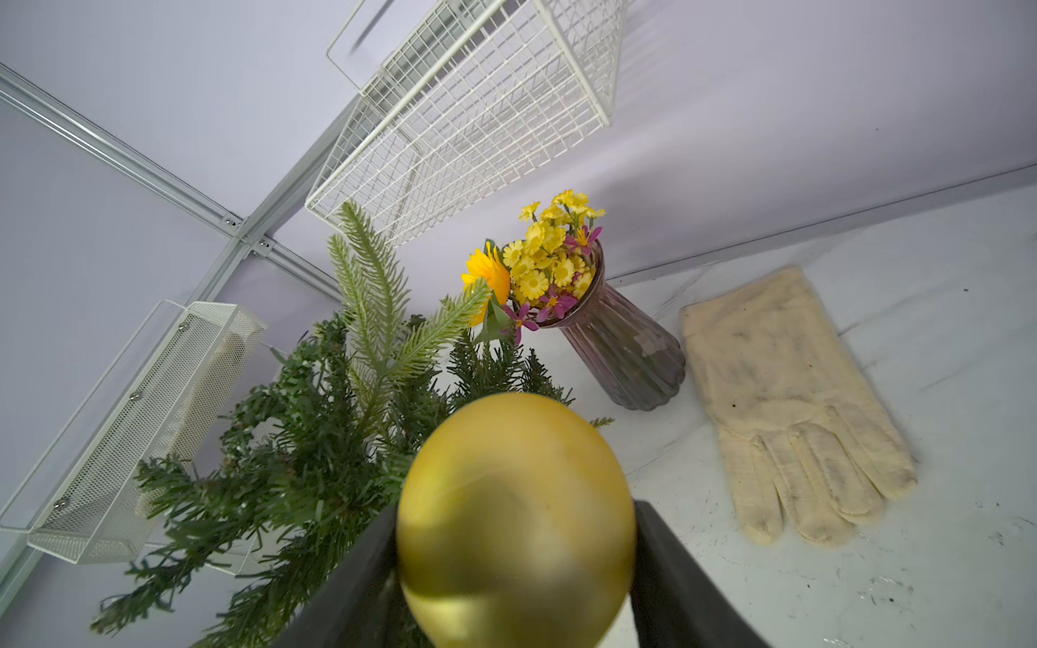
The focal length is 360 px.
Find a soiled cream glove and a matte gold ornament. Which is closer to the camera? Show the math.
Soiled cream glove: pixel (812, 444), depth ≈ 32.1 cm
Matte gold ornament: pixel (516, 527), depth ≈ 7.3 cm
Depths: 7.3 < 32.1
Closer to the camera: matte gold ornament
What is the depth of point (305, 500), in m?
0.151
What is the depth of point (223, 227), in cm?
67.9
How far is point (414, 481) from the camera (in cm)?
8.3
